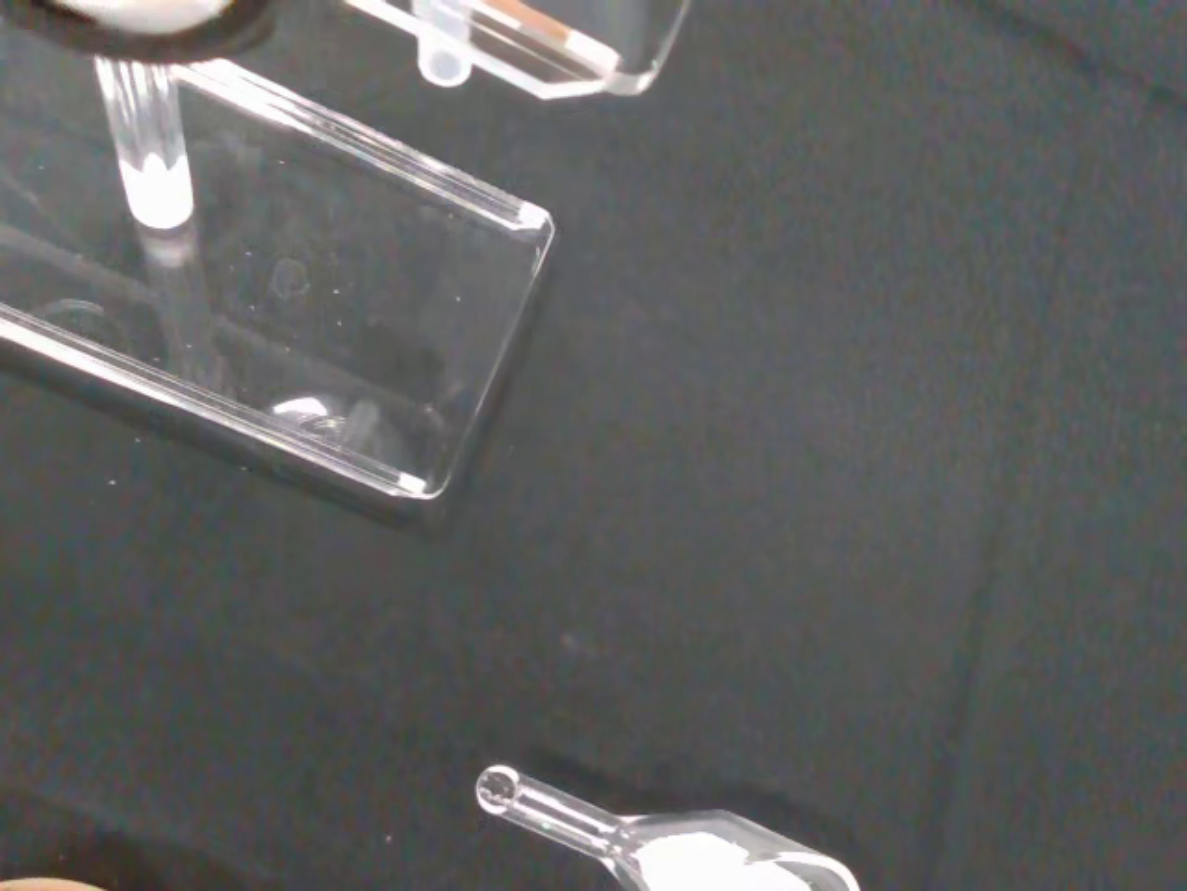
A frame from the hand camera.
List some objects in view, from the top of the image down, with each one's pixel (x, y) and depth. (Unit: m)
- clear tube: [140, 101], 0.256 m
- clear plastic tray: [340, 297], 0.318 m
- clear tube: [557, 815], 0.293 m
- clear plastic scoop: [713, 851], 0.294 m

